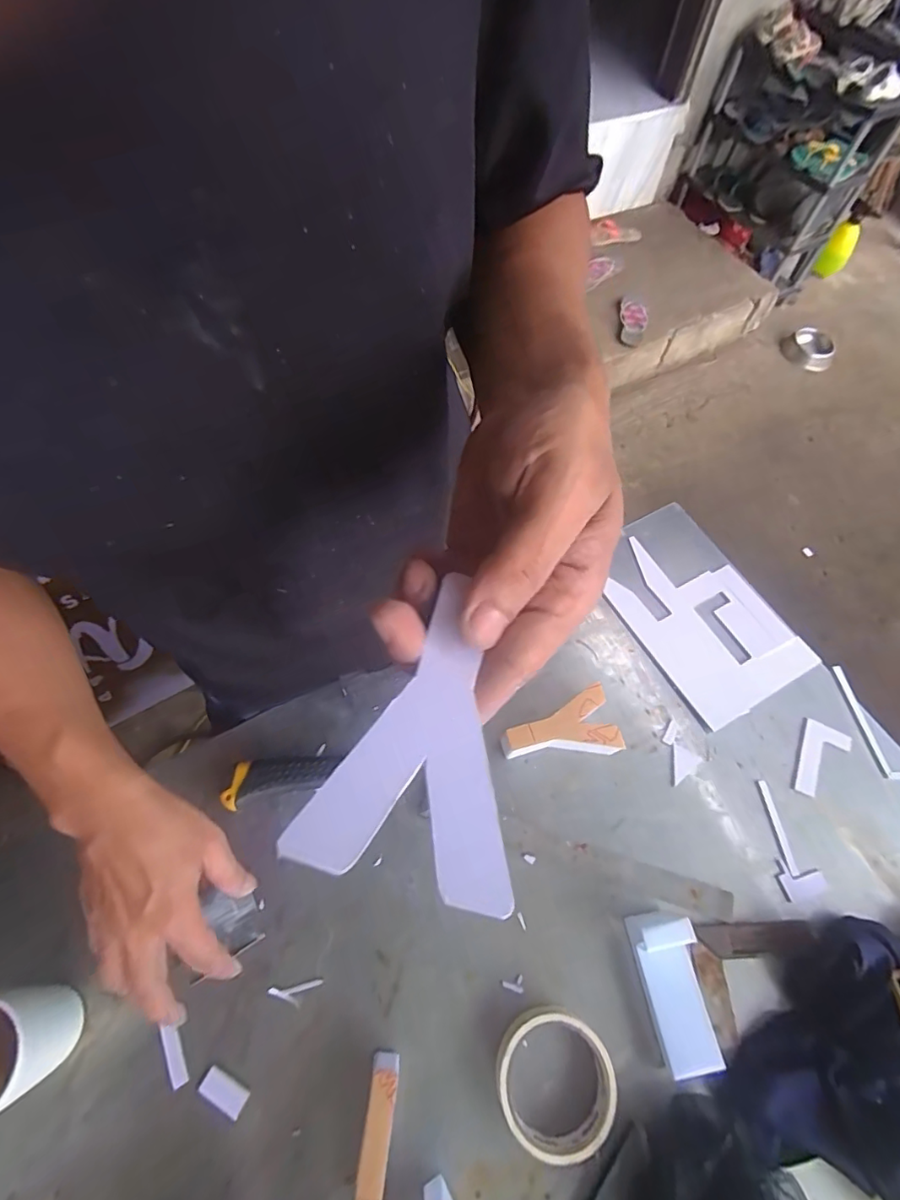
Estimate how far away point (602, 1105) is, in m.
0.407
